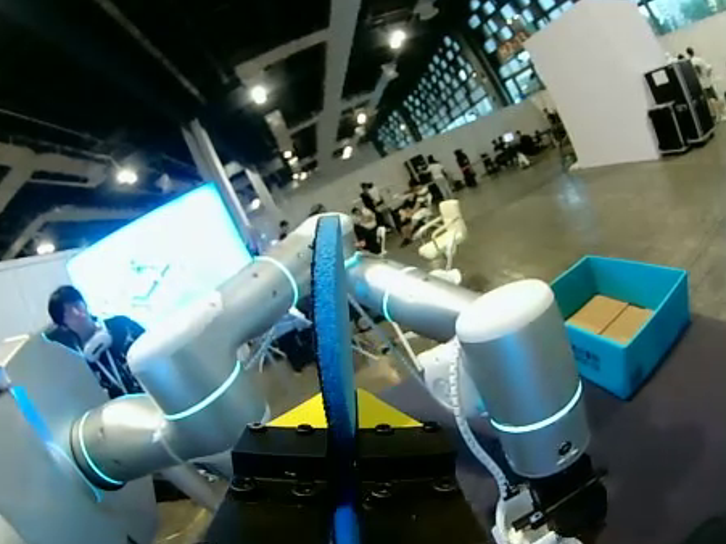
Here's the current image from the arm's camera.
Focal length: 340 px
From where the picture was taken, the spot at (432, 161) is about six hundred ninety-three centimetres away.
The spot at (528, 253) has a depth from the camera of three hundred fifty-five centimetres.
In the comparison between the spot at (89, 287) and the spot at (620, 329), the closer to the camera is the spot at (620, 329).
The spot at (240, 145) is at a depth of six hundred thirty-two centimetres.
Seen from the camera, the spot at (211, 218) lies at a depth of one hundred seventy-nine centimetres.
